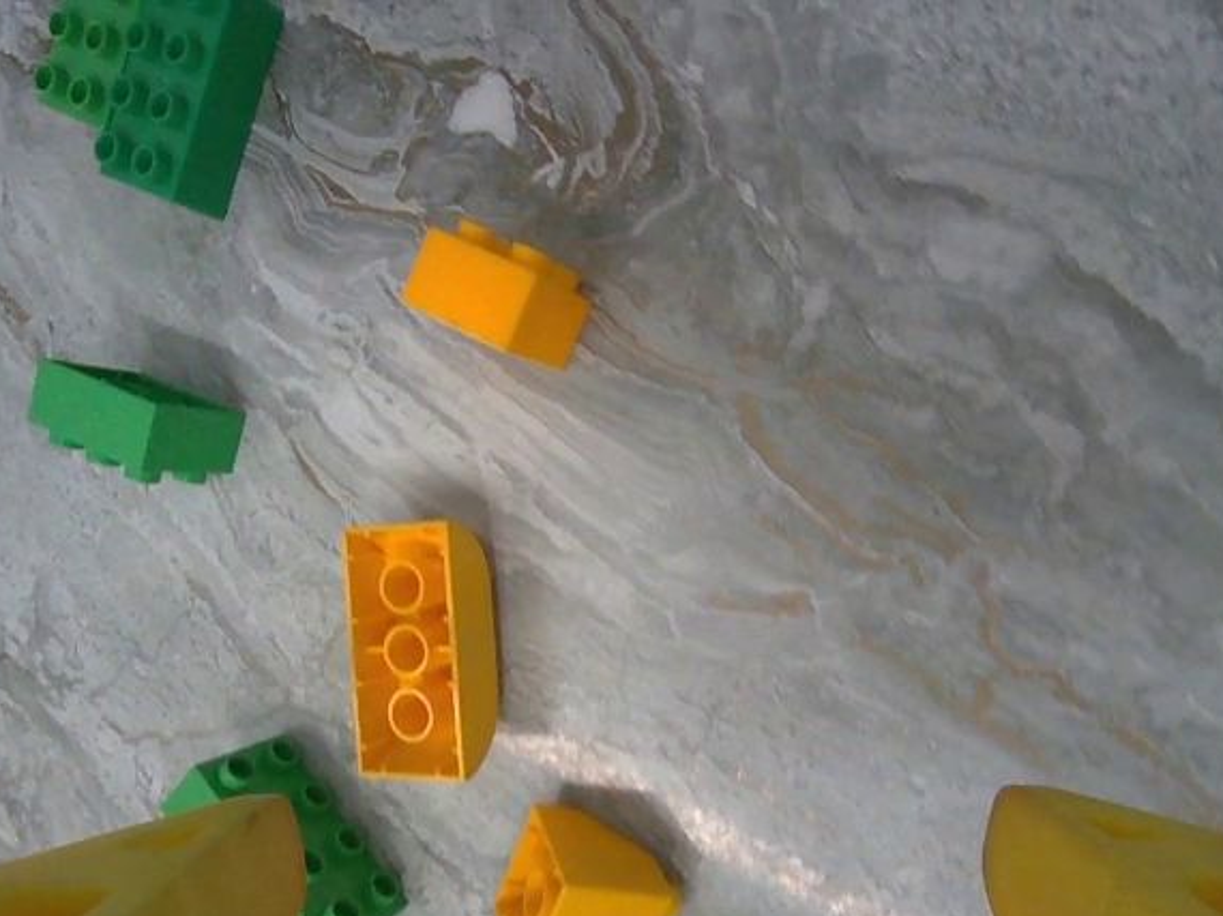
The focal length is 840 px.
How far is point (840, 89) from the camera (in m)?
0.192
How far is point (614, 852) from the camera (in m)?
0.204
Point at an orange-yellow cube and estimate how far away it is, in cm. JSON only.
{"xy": [492, 288], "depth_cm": 18.8}
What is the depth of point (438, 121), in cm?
22.8
